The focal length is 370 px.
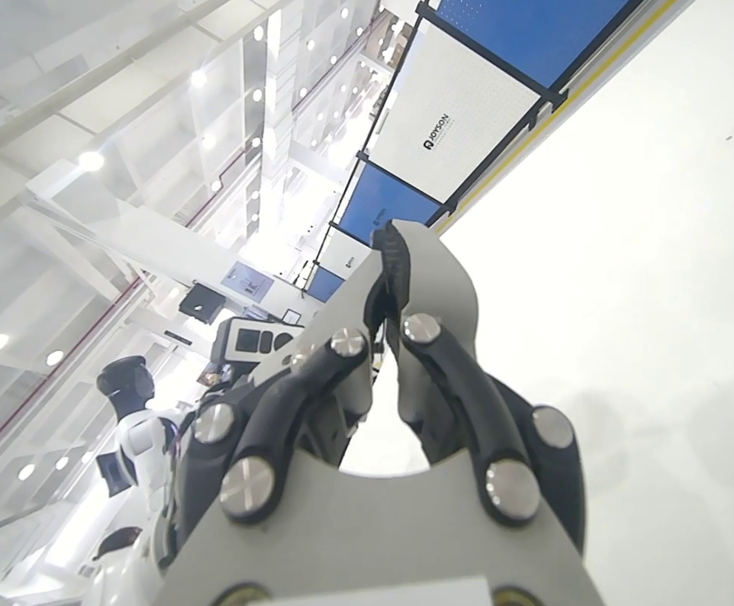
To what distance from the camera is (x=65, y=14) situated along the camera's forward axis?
182.89 inches

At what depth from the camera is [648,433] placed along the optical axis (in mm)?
170

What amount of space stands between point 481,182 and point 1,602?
9.599m

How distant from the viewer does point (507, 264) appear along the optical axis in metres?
0.382

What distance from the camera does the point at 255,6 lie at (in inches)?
226.24

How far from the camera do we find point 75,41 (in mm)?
4911

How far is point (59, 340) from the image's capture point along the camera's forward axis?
678.2 centimetres

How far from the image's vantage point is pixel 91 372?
711.2cm

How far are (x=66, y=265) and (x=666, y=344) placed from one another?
25.867 ft

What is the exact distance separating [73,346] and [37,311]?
1038 millimetres

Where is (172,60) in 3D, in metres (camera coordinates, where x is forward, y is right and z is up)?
(5.335, -3.163, 4.018)

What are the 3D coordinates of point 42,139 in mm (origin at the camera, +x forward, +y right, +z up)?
(4900, -4582, 2366)

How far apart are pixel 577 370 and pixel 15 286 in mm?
7678

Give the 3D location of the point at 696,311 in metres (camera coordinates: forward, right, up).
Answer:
(0.168, 0.173, -0.003)

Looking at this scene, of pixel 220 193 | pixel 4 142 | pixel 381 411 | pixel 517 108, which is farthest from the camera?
pixel 220 193

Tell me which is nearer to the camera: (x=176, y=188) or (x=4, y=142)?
(x=4, y=142)

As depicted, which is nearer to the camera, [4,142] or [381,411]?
[381,411]

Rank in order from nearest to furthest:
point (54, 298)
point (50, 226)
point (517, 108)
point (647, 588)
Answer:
1. point (647, 588)
2. point (517, 108)
3. point (50, 226)
4. point (54, 298)

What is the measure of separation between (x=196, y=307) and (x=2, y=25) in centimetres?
442.8

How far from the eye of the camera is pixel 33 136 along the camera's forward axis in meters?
4.884

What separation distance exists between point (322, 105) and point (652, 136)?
8337 mm

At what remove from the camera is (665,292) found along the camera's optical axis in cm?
18.8

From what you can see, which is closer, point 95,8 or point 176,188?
point 95,8
